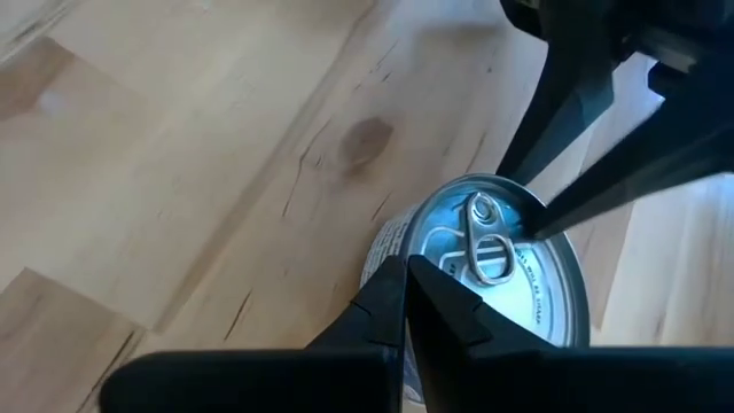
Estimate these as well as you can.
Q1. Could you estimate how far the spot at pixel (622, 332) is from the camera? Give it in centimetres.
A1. 19.5cm from the camera.

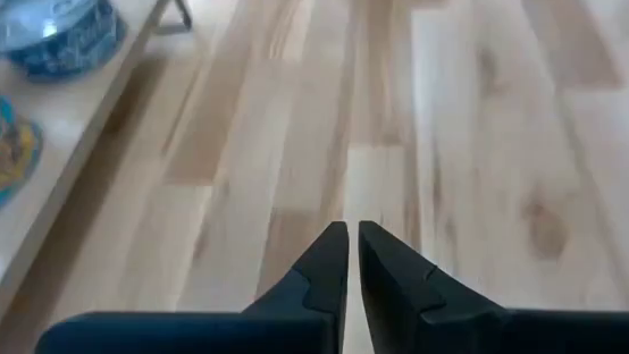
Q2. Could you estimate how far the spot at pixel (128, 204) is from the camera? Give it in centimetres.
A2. 24.9cm from the camera.

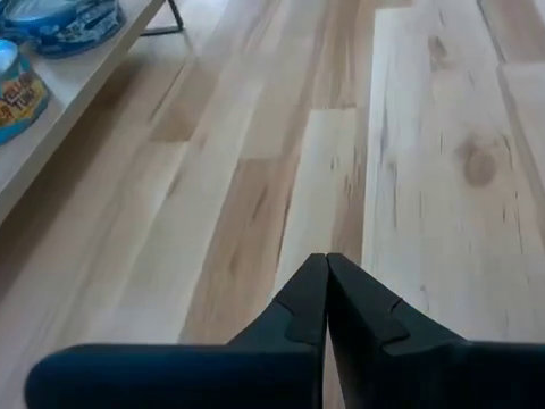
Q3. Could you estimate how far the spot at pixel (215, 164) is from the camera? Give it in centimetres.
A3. 26.2cm from the camera.

